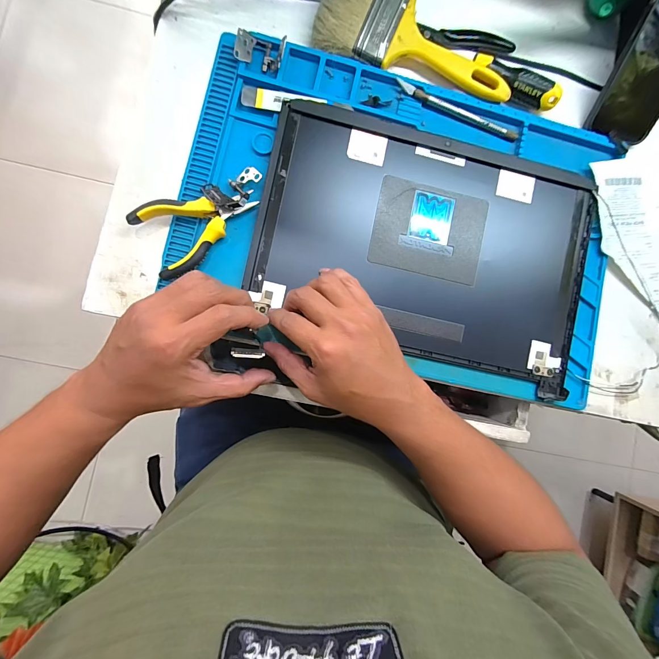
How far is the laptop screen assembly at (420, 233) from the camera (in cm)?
34.8
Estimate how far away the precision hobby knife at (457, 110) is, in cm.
36.1
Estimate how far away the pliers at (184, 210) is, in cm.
31.9
